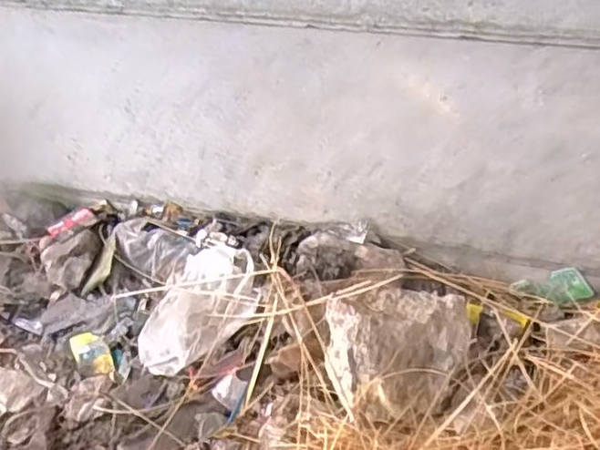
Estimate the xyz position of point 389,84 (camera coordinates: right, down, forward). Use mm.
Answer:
(133, -208, 940)

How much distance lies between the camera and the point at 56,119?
3.898 ft

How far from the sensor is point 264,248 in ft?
3.631

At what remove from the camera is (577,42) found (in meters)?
0.824

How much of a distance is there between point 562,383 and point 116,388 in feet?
2.183

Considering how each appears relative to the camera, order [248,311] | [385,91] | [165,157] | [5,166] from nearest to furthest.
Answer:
[385,91], [248,311], [165,157], [5,166]

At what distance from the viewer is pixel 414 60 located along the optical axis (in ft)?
2.971

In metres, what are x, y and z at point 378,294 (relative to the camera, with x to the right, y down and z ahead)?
(0.124, 0.110, 1.002)

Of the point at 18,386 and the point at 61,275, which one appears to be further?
the point at 61,275

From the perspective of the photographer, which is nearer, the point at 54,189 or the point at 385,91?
the point at 385,91

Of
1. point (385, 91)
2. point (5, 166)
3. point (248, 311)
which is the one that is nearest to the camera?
point (385, 91)

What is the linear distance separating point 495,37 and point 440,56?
3.07 inches

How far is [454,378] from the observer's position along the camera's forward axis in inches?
36.69

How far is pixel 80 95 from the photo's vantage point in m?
1.140

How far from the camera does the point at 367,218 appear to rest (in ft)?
3.635

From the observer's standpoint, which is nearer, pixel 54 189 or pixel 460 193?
pixel 460 193

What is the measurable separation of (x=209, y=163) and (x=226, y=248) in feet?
0.510

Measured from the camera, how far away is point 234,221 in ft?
3.928

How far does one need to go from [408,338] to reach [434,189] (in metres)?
0.255

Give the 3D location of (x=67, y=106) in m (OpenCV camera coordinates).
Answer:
(-0.427, -0.218, 1.167)

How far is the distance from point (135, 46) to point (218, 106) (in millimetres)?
164

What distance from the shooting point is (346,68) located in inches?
37.10

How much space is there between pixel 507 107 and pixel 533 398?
1.347 feet
